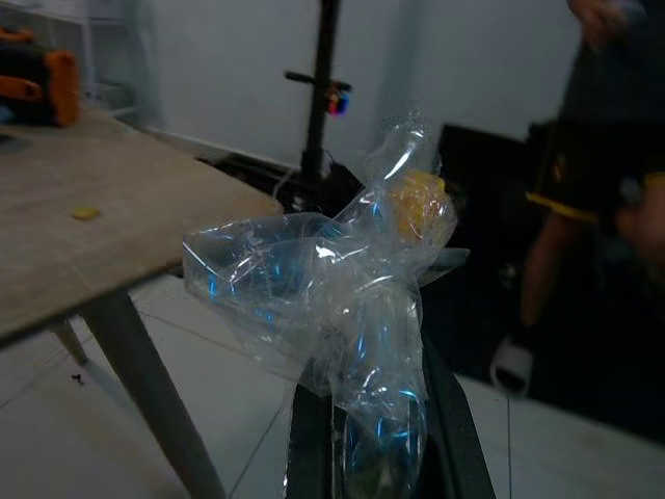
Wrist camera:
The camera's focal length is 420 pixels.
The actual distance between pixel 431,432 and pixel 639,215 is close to 117.3 centimeters.
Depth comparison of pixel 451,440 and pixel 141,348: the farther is pixel 141,348.
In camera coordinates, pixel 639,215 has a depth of 99.5 centimeters.
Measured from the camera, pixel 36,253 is 32.2 centimeters away.
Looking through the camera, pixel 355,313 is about 8.6 centimeters away.
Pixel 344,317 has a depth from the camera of 8.6 centimeters.
